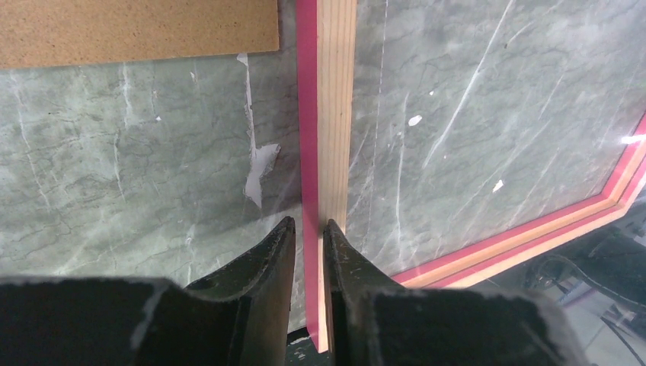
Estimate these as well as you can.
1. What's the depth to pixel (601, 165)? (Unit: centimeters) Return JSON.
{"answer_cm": 29.1}
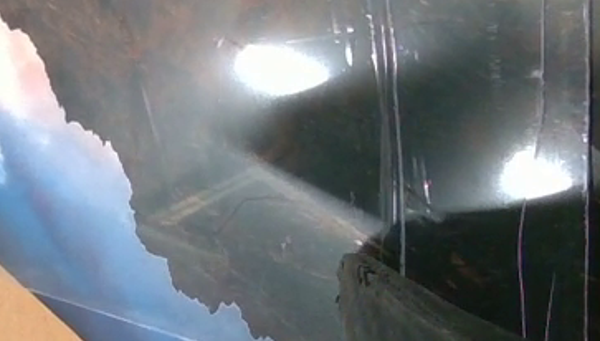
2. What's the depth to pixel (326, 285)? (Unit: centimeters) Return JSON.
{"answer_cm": 16.3}
